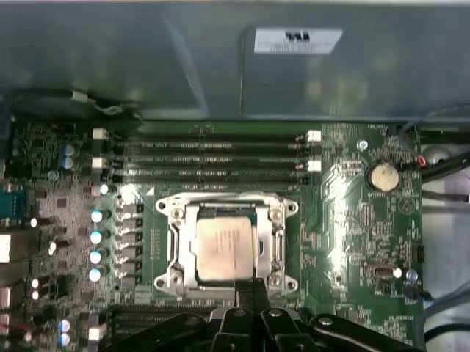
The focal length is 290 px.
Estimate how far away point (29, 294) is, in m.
0.21
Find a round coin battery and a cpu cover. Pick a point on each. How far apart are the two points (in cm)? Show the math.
Round coin battery: pixel (382, 176), depth ≈ 20.7 cm
Cpu cover: pixel (192, 246), depth ≈ 20.4 cm
Gap in the image plane ≈ 14.4 cm
Depth gap = 20.7 - 20.4 = 0.3 cm
Distance = sqrt(gap in the image plane^2 + depth gap^2) = sqrt(14.4^2 + 0.3^2) = 14.4 cm
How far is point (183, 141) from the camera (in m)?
0.21
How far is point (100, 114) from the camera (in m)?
0.21
